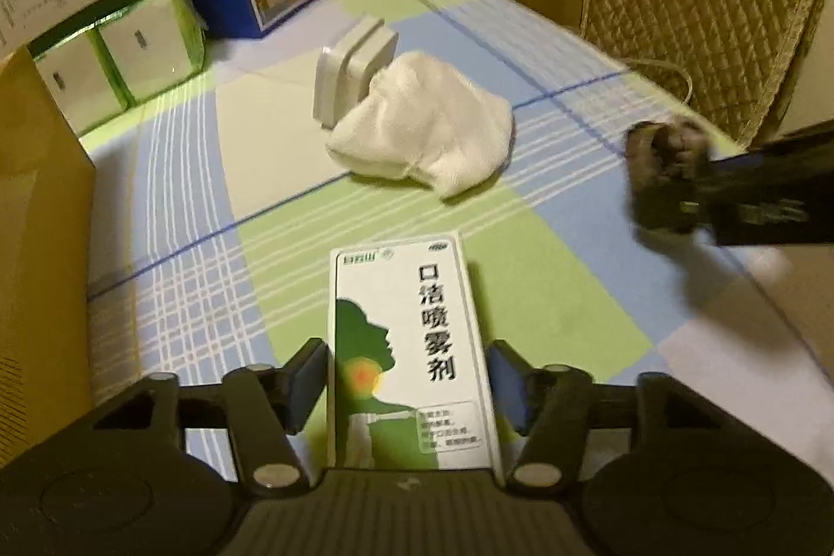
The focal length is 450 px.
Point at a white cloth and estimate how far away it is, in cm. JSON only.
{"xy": [424, 123], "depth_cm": 22.3}
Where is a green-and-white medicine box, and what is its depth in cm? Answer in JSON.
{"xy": [408, 396], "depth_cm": 13.5}
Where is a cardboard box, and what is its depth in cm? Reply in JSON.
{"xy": [29, 141], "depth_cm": 19.7}
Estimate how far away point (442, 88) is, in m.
0.228
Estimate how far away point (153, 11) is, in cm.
30.6
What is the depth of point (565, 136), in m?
0.261
